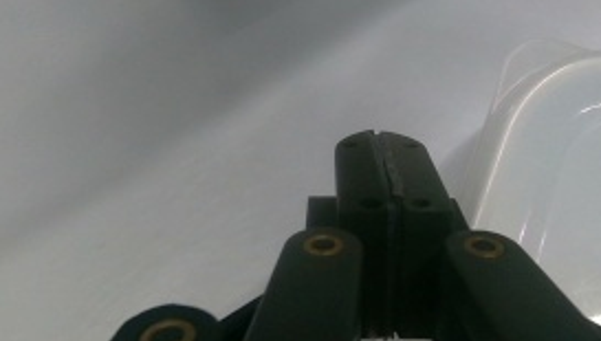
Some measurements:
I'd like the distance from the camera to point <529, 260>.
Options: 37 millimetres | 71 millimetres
71 millimetres
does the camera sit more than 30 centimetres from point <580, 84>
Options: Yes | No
No
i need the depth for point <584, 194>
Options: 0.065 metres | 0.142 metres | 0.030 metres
0.142 metres
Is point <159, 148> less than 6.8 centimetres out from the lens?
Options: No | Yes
No
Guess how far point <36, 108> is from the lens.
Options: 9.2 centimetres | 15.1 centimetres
15.1 centimetres
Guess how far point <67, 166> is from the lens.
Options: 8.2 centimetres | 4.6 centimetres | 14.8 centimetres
14.8 centimetres
